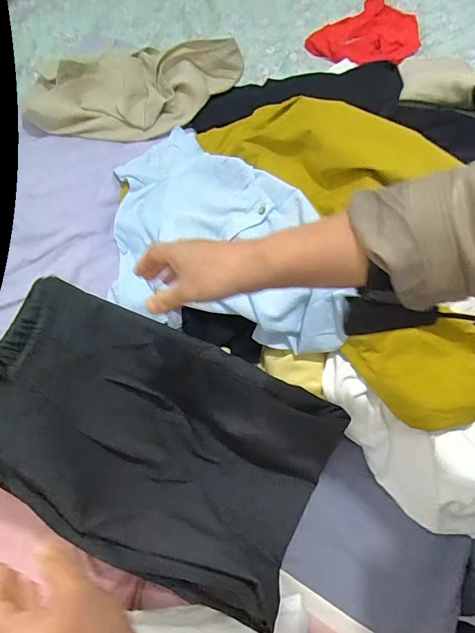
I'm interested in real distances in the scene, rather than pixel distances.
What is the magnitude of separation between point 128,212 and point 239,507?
0.50 m

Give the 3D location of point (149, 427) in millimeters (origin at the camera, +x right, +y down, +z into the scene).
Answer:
(-108, 137, 516)

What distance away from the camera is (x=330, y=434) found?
57.4 centimetres

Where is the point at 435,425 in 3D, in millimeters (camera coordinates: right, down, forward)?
(284, 156, 601)

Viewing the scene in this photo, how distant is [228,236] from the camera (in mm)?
626

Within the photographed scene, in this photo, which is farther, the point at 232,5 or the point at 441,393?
the point at 232,5

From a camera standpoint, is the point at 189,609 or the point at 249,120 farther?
the point at 249,120

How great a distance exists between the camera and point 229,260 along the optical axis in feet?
1.08

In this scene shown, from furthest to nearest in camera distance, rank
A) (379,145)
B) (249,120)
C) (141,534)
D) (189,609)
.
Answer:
(249,120)
(379,145)
(189,609)
(141,534)

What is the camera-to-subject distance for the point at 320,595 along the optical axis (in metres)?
0.57

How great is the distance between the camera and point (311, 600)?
0.57 metres

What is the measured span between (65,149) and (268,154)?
395mm

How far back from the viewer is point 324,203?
1.999 feet

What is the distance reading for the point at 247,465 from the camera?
0.59 m

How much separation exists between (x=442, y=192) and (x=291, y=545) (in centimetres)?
51.8

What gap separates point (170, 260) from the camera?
1.207 ft

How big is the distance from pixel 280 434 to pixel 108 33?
93.2cm

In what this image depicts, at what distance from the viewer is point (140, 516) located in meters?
0.46

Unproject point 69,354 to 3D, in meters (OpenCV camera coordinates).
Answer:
(-0.163, 0.037, 0.407)

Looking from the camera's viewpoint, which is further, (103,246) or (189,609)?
(103,246)

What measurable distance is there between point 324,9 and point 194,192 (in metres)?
0.66

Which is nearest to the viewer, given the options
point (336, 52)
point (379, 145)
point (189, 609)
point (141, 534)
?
point (141, 534)

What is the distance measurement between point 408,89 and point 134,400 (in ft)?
1.91
